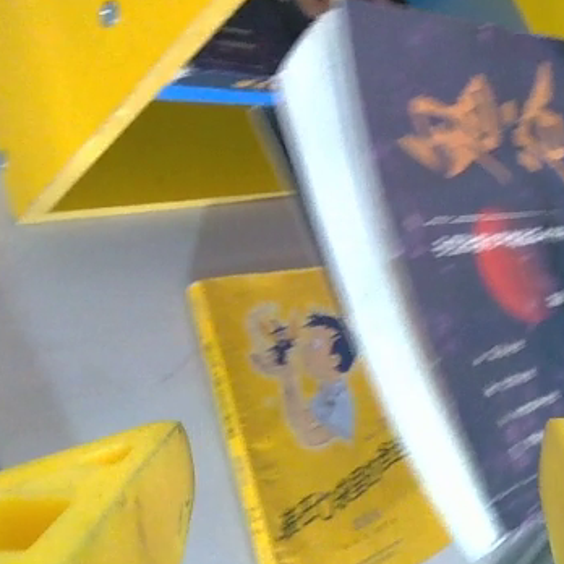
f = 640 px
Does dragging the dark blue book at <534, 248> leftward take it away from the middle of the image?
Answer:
no
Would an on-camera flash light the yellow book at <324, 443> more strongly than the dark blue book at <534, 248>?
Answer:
no
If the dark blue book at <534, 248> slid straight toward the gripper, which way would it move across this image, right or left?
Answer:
left
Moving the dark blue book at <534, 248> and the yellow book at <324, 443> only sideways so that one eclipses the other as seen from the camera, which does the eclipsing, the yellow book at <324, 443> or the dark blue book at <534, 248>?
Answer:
the dark blue book
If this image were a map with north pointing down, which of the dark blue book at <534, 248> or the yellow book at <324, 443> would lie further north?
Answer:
the yellow book
